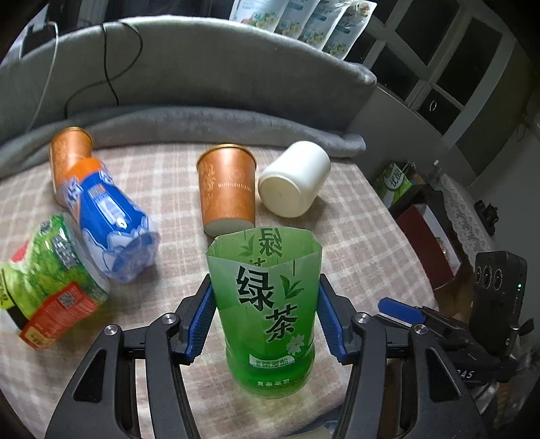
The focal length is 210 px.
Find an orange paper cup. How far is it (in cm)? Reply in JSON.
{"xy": [225, 168], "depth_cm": 19.7}
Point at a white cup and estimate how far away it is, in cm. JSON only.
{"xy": [291, 182], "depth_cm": 21.6}
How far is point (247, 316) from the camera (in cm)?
8.9
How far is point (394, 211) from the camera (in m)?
0.671
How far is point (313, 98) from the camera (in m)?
0.342
